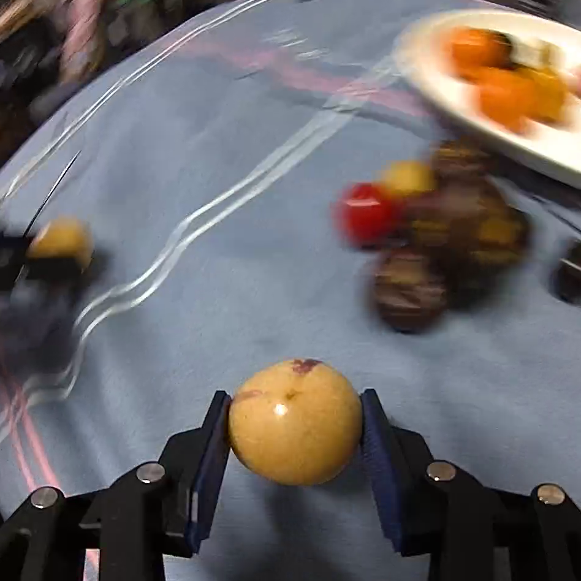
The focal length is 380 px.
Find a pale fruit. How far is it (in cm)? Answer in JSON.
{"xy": [295, 420], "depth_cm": 10.0}
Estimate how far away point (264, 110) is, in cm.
27.1
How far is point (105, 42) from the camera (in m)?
1.43
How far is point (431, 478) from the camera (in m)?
0.07
